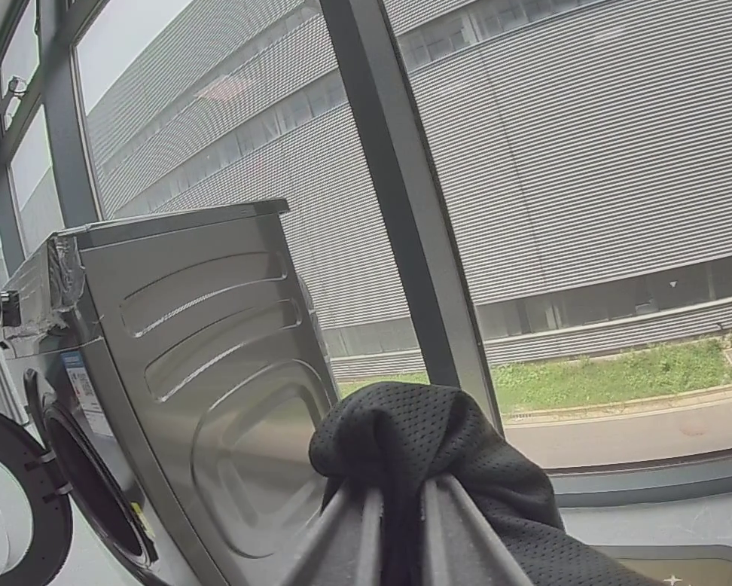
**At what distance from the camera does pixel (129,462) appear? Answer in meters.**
Roughly 0.391 m.

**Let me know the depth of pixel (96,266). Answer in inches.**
Roughly 15.5 in.

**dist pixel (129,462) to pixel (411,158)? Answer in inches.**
Roughly 25.6 in.

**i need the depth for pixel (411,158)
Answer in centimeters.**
Roughly 70.7 cm.

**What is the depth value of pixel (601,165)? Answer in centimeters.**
Roughly 61.2 cm.

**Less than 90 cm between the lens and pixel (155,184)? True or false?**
False.

